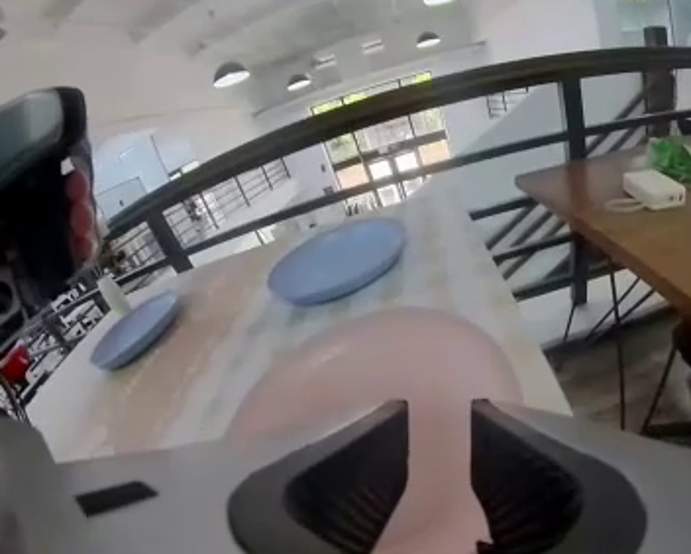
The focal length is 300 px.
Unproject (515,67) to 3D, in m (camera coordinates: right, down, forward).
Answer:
(0.408, -0.554, 0.579)

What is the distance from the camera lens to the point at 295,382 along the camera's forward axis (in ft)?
0.990

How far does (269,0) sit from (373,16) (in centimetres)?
250.4

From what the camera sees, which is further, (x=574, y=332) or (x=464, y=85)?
(x=574, y=332)

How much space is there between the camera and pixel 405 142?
7876 millimetres

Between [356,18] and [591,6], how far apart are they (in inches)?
203.09

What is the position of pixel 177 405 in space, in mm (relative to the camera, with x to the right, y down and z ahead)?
(-232, 170, 388)

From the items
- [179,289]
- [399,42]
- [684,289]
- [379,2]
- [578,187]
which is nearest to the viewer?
[684,289]

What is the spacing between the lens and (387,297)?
0.399 metres

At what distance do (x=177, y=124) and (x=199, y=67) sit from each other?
128.8 cm

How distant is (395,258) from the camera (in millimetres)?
461

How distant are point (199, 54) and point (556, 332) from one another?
22.590 ft

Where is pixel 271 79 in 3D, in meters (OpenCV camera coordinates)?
(-2.053, -4.743, 6.698)

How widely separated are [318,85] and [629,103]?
711.1 cm

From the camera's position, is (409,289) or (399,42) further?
(399,42)

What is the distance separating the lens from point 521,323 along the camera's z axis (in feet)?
0.858

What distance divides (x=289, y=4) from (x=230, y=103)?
8.579 feet

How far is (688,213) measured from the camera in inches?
9.86

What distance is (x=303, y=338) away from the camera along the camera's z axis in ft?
1.311

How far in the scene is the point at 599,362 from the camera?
90.7 centimetres

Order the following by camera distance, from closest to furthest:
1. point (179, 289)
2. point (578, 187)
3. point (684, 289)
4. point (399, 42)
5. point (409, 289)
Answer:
point (684, 289) < point (409, 289) < point (578, 187) < point (179, 289) < point (399, 42)

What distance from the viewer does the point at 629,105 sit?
1454 millimetres
